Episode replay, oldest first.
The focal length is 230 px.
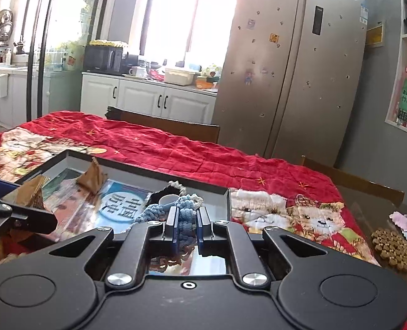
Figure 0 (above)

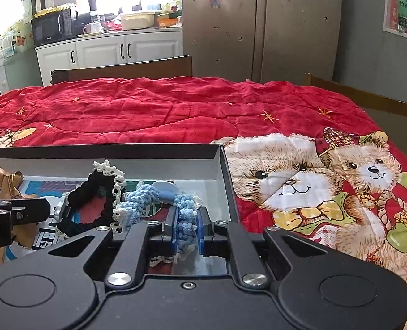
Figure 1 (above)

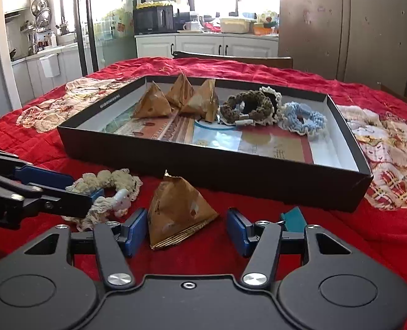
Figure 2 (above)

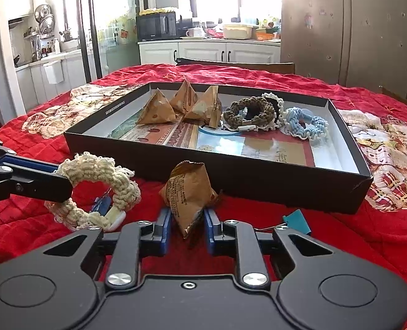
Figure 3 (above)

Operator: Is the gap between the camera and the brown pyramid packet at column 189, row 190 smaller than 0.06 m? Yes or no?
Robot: No.
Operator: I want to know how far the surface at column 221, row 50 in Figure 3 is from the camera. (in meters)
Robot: Estimated at 1.73 m.
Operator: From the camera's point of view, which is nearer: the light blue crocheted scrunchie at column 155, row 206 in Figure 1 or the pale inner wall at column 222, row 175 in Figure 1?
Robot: The light blue crocheted scrunchie is nearer.
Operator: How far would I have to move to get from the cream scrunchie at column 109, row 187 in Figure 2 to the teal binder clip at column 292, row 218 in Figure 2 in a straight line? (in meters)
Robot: Estimated: 0.15 m.
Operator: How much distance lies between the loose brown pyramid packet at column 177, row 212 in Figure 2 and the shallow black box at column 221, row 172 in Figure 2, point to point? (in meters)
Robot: Roughly 0.06 m in a straight line.
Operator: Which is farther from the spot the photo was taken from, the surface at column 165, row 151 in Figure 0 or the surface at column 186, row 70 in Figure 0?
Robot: The surface at column 186, row 70 in Figure 0 is the more distant one.
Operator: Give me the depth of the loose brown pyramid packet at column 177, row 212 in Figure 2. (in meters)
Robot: Approximately 0.15 m.
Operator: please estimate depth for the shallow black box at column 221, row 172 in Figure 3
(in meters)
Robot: Somewhere near 0.19 m.
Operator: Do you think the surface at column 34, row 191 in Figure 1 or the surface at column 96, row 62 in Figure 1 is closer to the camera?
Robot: The surface at column 34, row 191 in Figure 1, I think.
